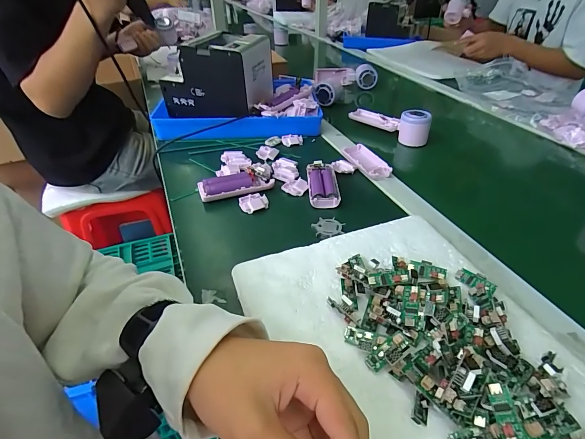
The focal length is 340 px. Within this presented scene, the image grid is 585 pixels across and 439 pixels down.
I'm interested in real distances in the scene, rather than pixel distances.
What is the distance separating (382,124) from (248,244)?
14.55 inches

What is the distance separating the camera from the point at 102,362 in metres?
0.268

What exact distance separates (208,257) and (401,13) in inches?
47.44

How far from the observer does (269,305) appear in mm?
330

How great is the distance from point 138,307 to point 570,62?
4.161ft

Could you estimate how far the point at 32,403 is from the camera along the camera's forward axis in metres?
0.228

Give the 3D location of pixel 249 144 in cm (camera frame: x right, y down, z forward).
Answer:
(-7.7, -13.6, 62.1)

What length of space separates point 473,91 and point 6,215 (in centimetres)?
97.6

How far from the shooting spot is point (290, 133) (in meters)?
0.636

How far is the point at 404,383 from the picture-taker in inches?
10.13

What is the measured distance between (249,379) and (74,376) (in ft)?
0.545

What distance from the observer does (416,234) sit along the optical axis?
0.395 m

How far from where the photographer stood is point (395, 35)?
4.129ft

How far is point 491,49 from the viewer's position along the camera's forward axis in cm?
102.3

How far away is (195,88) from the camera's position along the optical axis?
2.060 ft

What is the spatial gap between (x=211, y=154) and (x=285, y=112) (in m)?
0.162

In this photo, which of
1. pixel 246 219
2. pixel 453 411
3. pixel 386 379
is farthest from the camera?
pixel 246 219

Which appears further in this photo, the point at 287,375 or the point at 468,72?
the point at 468,72

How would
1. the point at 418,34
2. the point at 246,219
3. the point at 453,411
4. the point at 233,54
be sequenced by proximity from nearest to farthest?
the point at 453,411
the point at 246,219
the point at 233,54
the point at 418,34

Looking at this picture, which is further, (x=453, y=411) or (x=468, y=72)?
(x=468, y=72)

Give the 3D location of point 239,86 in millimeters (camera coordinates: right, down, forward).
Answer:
(-95, -238, 613)

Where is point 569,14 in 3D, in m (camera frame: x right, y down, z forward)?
(0.796, -0.588, 0.905)

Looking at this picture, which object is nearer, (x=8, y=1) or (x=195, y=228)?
(x=195, y=228)
